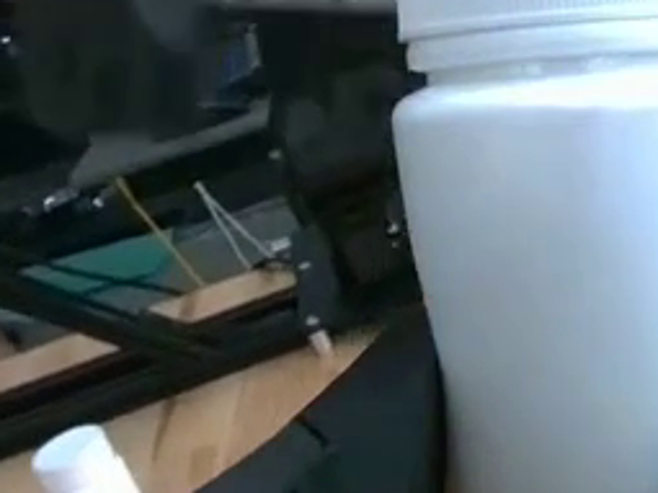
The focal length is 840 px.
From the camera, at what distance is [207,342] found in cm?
66.9

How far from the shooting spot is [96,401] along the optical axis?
666 mm

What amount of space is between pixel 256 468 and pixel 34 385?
0.685 metres

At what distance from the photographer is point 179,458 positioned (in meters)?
0.579

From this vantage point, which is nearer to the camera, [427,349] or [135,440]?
[427,349]

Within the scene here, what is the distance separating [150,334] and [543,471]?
23.22 inches

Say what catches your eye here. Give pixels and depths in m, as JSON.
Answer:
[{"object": "held bottle", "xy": [568, 251], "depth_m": 0.079}]

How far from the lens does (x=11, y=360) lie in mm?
837

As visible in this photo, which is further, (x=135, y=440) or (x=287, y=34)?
(x=135, y=440)

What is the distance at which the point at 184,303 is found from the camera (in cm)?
81.1

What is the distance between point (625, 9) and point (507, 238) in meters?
0.025

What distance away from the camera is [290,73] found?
192mm

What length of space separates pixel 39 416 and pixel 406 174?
63.1 centimetres

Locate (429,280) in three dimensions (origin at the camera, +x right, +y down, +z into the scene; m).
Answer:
(0.011, 0.004, 0.091)

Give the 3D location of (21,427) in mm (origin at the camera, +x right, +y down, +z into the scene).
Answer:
(-212, 128, 670)

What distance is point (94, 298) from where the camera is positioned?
25.59 inches

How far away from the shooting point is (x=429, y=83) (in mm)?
87

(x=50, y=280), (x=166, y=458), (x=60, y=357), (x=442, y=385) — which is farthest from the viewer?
(x=60, y=357)
